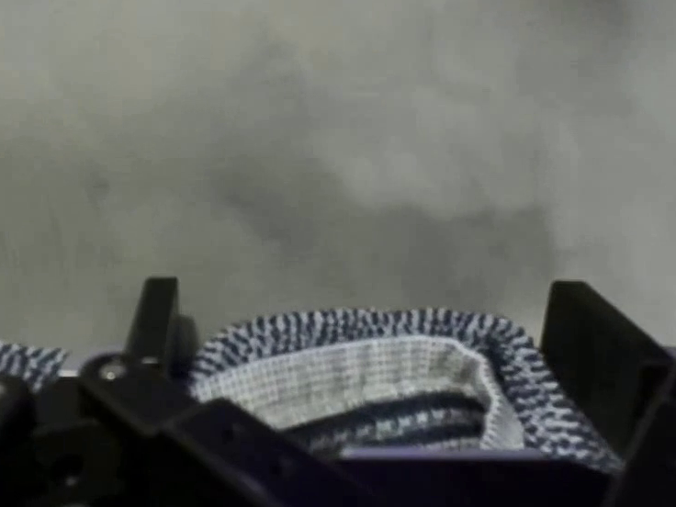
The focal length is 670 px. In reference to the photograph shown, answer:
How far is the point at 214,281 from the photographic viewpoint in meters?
0.17

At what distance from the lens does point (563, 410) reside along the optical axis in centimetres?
16.1

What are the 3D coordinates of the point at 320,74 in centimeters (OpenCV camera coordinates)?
(-0.5, -4.9, 18.4)

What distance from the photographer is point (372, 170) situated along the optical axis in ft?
0.62

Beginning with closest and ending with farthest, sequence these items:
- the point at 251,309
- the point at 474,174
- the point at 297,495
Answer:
the point at 297,495 → the point at 251,309 → the point at 474,174

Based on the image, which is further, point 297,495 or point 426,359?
point 426,359

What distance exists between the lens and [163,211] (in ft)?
0.54

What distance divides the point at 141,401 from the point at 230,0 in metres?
0.12

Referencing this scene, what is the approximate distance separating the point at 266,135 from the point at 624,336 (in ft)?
0.31

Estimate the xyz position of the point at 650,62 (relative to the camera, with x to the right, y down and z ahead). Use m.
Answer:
(0.100, -0.062, 0.234)

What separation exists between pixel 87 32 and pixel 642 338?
0.14 metres

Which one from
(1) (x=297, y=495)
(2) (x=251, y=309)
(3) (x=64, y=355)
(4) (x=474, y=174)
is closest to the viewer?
(1) (x=297, y=495)

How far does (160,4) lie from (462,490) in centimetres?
13.5

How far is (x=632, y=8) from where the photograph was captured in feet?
0.76

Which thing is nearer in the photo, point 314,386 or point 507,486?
point 507,486

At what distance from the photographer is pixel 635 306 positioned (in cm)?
22.4

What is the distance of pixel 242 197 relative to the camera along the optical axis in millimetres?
173

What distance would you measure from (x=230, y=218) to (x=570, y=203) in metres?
0.11

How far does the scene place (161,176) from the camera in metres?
0.16

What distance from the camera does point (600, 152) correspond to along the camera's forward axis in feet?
0.73

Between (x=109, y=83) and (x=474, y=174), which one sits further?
(x=474, y=174)

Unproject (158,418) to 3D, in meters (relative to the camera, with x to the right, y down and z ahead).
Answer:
(-0.026, 0.024, 0.097)

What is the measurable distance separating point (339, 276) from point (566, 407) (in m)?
0.06
